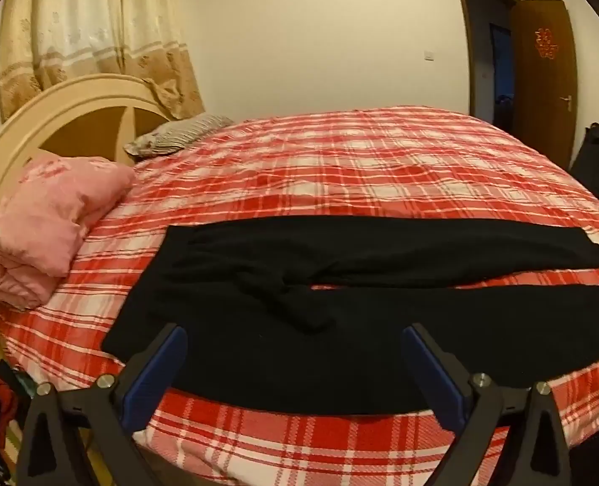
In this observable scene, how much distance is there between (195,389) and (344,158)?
62.2 cm

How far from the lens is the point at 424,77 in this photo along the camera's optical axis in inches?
71.04

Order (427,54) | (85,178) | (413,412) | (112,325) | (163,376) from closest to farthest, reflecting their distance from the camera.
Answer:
(163,376), (413,412), (112,325), (85,178), (427,54)

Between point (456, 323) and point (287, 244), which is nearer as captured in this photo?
point (456, 323)

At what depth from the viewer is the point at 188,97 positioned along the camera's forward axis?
4.827 feet

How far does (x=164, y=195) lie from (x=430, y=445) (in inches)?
28.99

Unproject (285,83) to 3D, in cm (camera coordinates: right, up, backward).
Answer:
(-11.5, 138.8, -192.7)

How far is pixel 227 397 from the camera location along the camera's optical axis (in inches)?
8.36

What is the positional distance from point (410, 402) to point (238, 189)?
52.6cm

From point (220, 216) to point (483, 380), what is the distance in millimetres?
478

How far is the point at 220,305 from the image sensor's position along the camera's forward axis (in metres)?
0.279

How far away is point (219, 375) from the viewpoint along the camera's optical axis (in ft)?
0.742

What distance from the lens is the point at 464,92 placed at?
1810 mm

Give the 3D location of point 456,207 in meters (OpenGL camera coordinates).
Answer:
(0.291, 0.068, -0.411)

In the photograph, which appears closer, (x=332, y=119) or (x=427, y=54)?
(x=332, y=119)

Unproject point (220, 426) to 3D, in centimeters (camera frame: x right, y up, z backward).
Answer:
(-7.6, -17.9, -19.6)

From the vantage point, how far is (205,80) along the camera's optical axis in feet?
5.911

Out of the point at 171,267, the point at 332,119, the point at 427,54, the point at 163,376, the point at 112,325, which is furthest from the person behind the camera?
the point at 427,54

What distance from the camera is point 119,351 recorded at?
0.243 metres

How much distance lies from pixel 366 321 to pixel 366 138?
0.724 metres

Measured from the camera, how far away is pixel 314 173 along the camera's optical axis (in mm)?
579

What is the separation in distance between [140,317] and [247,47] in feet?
7.604

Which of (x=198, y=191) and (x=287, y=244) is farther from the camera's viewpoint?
(x=198, y=191)
